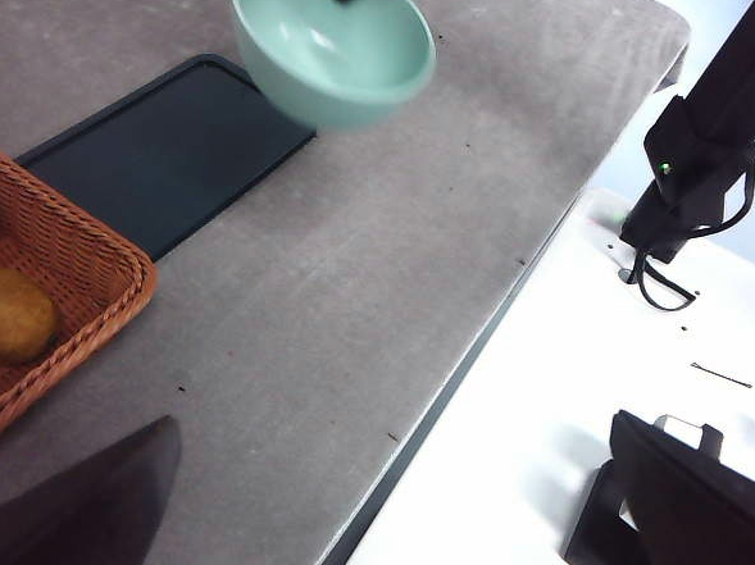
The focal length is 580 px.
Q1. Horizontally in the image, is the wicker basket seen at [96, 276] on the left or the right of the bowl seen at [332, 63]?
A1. left

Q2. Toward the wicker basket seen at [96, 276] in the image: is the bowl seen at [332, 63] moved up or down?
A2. down

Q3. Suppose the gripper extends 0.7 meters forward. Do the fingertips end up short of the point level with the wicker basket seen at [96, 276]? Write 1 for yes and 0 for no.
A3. 0

